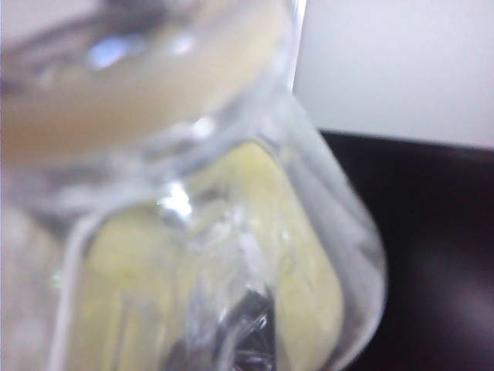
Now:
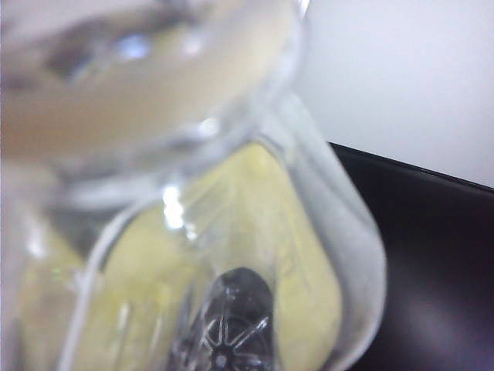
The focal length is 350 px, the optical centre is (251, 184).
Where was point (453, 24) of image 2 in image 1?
out of view
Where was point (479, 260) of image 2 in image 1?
out of view
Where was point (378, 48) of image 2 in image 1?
[387, 29]
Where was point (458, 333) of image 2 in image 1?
out of view
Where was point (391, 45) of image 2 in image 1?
[401, 24]
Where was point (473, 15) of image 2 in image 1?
out of view
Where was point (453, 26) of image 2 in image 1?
out of view
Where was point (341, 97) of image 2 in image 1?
[356, 87]
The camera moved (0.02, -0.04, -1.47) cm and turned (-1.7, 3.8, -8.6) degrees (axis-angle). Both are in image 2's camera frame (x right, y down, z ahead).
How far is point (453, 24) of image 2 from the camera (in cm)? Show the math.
Match in image 1: out of view, so can't triangulate
Depth ≈ 30.4 cm
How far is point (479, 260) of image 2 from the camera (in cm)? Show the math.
Match in image 1: out of view, so can't triangulate
Depth ≈ 20.9 cm
